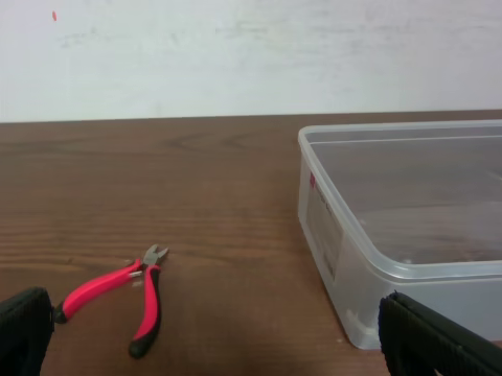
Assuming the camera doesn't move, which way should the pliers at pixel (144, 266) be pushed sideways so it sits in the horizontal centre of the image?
Right
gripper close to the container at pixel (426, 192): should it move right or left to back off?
Left
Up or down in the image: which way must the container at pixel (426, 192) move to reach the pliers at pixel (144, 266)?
Down
